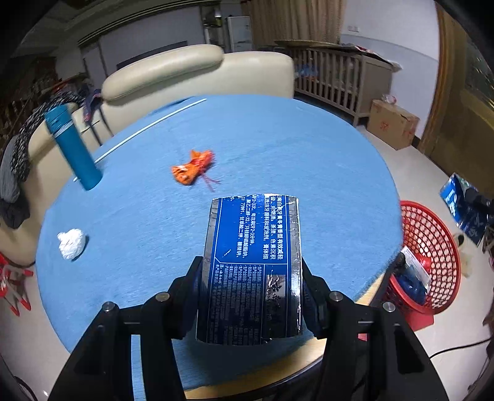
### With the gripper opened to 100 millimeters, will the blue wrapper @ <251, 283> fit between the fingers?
yes

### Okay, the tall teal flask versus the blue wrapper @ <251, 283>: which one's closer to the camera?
the blue wrapper

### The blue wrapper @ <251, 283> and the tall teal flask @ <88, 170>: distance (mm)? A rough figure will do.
440 millimeters

